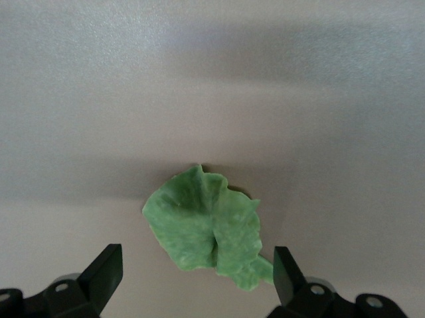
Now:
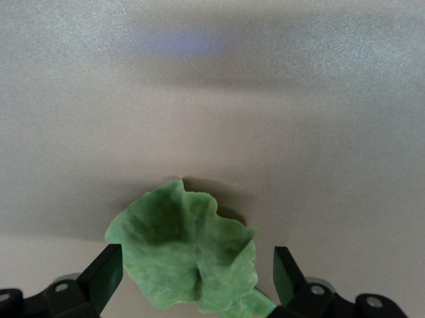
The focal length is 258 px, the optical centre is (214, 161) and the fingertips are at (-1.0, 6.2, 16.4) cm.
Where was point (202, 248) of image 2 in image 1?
[217, 218]
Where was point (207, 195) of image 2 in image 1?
[220, 176]
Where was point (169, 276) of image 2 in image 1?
[191, 244]
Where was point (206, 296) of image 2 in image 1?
[221, 259]
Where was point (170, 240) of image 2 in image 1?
[193, 213]
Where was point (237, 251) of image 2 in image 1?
[244, 220]
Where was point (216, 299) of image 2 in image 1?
[229, 261]
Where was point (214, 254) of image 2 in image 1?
[226, 221]
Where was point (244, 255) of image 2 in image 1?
[250, 225]
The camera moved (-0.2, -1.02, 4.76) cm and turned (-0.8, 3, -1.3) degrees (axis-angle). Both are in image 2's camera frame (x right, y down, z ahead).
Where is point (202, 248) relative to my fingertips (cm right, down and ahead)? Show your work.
In image 1: (217, 218)
Lens distortion: small
With the camera's turn undone = (217, 218) rotated by (0.8, -3, 1.3) degrees = (202, 214)
Shift in y = 214 - 248 = -34 px
Pixels from centre = 214 - 161 = 53 px
Depth = (focal length · move down - pixels from centre · move ahead) / shift = (258 · (-1.02) - 53 · 4.76) / (-34) = (-263.16 - 252.28) / (-34) = -515.44 / (-34) = 15.2 cm
Right of the camera = (x - centre x) · depth / focal length = (202 - 214) · 15.2 / 258 = -0.7 cm
Down from the camera = (y - centre y) · depth / focal length = (248 - 161) · 15.2 / 258 = 5.1 cm
Offset = (right, down, depth) - fingertips = (-0.7, 5.1, 15.2) - (-1.0, 6.2, 16.4) = (0.3, -1.1, -1.2) cm
Would closing now pinch that exact spot? maybe
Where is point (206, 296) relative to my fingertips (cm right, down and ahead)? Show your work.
In image 1: (221, 259)
Lens distortion: small
With the camera's turn undone = (221, 259) rotated by (0.8, -3, 1.3) degrees = (205, 255)
Shift in y = 255 - 296 = -41 px
Pixels from centre = 255 - 161 = 94 px
Depth = (focal length · move down - pixels from centre · move ahead) / shift = (258 · (-1.02) - 94 · 4.76) / (-41) = (-263.16 - 447.44) / (-41) = -710.6 / (-41) = 17.3 cm
Right of the camera = (x - centre x) · depth / focal length = (206 - 214) · 17.3 / 258 = -0.5 cm
Down from the camera = (y - centre y) · depth / focal length = (296 - 161) · 17.3 / 258 = 9.1 cm
Offset = (right, down, depth) - fingertips = (-0.5, 9.1, 17.3) - (-1.0, 6.2, 16.4) = (0.5, 2.9, 0.9) cm
Would closing now pinch that exact spot? no
